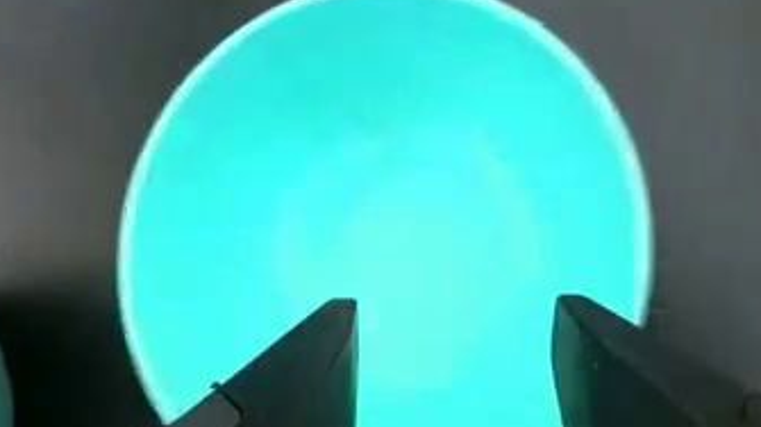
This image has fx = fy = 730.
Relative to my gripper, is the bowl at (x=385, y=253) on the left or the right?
Left

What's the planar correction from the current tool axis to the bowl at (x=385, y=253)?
1.1 cm to the left and 5.4 cm down

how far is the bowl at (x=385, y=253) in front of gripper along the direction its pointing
14.4 cm

